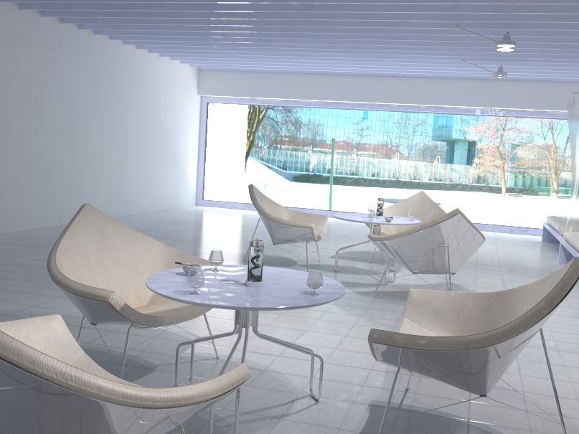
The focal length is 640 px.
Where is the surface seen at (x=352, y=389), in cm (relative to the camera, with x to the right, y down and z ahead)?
(30, 81, 300)

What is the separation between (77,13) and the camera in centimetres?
724

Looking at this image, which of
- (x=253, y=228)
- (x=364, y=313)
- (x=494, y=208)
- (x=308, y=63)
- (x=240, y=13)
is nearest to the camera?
(x=364, y=313)

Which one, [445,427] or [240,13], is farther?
[240,13]

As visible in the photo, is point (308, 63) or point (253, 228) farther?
point (308, 63)

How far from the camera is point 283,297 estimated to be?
2.45 meters

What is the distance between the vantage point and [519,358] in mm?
3602

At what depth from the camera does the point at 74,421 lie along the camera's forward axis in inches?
59.7

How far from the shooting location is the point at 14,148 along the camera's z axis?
7187 millimetres

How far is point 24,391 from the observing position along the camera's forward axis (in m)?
1.48

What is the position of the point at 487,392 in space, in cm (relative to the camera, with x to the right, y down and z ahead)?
(75, 66, 239)

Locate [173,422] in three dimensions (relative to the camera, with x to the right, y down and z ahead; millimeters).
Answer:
(-297, 528, 1663)

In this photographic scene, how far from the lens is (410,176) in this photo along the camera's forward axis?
1223cm

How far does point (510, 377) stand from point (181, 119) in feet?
28.2

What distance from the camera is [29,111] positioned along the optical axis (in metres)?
7.36

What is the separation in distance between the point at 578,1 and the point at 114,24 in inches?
200

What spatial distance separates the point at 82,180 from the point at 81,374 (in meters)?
7.37

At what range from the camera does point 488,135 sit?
11.7m

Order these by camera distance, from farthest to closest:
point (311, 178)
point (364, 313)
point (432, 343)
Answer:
point (311, 178) > point (364, 313) > point (432, 343)

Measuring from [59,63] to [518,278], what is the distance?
582 cm

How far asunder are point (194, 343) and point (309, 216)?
3683mm

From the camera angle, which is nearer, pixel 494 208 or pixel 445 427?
pixel 445 427

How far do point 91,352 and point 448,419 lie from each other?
1.81 meters
